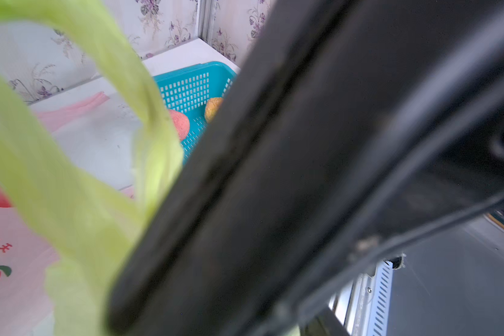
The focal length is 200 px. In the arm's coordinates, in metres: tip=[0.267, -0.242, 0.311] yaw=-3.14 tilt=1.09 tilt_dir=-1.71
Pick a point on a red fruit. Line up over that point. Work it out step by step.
Red fruit: pixel (181, 120)
Going straight down, the gripper lands at: (199, 314)
Offset right in the image ≈ -0.087 m
Offset up in the image ≈ 0.330 m
Image right, in the arm's axes = (cos(yaw), sin(yaw)) = (cos(-3.14), sin(-3.14)) = (-1.000, -0.002)
Image up, in the arm's axes = (-sin(yaw), cos(yaw)) = (0.002, -1.000)
Move = offset right * image right + offset up * image up = -0.087 * (-1.000, -0.002) + 0.330 * (0.002, -1.000) = (0.088, -0.330) m
Goal = tip + move = (0.267, -0.242) + (0.088, -0.330) = (0.355, -0.572) m
Distance to move = sqrt(0.088^2 + (-0.330)^2) = 0.342 m
Lined up before the move (within 0.02 m)? 0.342 >= 0.02, so no
